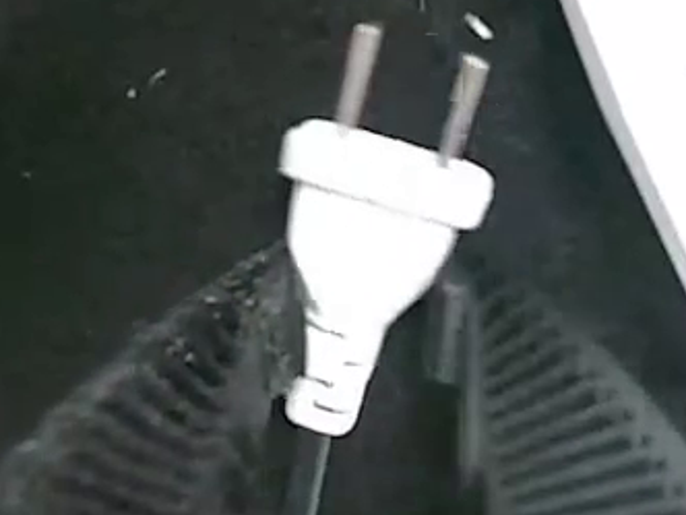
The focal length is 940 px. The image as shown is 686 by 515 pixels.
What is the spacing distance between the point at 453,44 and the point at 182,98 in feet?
0.118

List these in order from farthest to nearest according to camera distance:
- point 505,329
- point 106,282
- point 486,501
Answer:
1. point 106,282
2. point 505,329
3. point 486,501

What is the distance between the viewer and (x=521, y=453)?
9.4cm

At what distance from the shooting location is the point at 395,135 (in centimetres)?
12.1

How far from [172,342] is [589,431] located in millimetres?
47

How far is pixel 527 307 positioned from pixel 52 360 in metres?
0.066

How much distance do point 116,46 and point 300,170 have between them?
2.9cm

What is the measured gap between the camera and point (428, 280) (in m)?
0.119

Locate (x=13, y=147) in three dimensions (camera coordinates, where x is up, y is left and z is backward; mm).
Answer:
(15, 43, -125)

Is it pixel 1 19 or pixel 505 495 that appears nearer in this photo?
pixel 505 495

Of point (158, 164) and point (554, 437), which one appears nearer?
point (554, 437)

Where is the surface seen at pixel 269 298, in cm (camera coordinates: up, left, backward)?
(-0.5, 0.9, -11.5)

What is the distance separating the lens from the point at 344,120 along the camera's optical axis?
0.117m

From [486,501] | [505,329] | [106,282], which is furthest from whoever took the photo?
[106,282]

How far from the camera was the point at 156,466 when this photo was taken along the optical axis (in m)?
0.093

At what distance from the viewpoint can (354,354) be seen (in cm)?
12.3

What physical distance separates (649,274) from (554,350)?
27mm

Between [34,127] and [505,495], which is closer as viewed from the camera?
[505,495]

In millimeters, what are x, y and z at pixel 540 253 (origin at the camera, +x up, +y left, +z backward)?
(1, -26, -125)

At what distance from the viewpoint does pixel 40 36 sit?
0.120 m

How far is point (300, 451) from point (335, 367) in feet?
0.049

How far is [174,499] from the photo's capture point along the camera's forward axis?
3.53 inches

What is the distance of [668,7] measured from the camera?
0.317 feet
